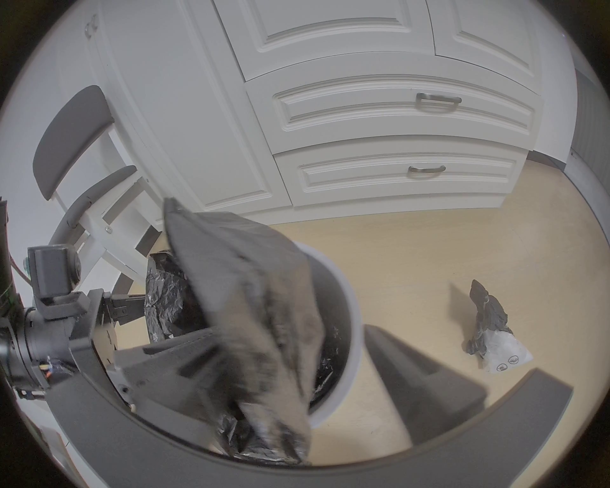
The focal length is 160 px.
So how far away from us is pixel (248, 199) in this picture (centimeters)? Return JSON.
=> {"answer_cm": 52.1}
How do pixel (361, 183) and pixel (429, 130) compare, which is closer to the camera? Return JSON.
=> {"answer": "pixel (429, 130)"}
How far away from the viewer does pixel (440, 145) sit (centimeters)? Return JSON.
=> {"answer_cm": 29.5}
